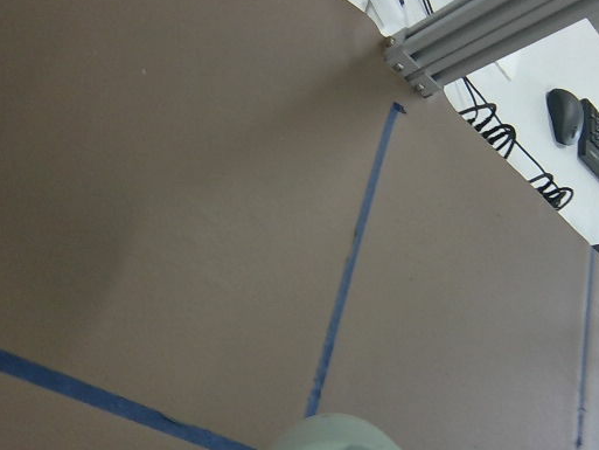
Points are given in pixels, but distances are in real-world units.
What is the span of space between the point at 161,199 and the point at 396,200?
0.711 ft

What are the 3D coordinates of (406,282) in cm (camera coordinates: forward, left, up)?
(46.2, -9.1, -4.9)

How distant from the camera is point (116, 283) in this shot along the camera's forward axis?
0.33m

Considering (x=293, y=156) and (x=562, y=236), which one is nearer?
(x=293, y=156)

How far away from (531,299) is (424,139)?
0.20 m

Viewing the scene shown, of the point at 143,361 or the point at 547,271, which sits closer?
the point at 143,361

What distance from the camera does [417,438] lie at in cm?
42.2

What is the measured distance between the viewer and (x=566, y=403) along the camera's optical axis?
1.775 ft

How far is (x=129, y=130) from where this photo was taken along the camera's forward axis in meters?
0.36

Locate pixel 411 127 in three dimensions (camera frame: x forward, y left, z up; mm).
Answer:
(522, -107, 93)

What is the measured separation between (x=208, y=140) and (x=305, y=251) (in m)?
0.11

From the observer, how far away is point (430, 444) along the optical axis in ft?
1.40

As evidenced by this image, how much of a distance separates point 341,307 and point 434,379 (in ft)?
0.35

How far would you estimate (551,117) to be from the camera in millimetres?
835

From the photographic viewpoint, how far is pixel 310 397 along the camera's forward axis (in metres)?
0.38

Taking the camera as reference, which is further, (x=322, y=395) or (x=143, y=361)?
(x=322, y=395)

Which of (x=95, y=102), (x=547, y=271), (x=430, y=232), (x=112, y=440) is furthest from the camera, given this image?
(x=547, y=271)

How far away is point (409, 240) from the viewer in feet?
1.57

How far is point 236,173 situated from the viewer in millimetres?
396

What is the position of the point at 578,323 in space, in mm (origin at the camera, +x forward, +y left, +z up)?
(592, -304, -107)

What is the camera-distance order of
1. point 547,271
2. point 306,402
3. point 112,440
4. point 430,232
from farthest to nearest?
1. point 547,271
2. point 430,232
3. point 306,402
4. point 112,440

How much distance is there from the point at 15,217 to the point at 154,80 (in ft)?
0.45

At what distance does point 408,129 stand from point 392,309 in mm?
178
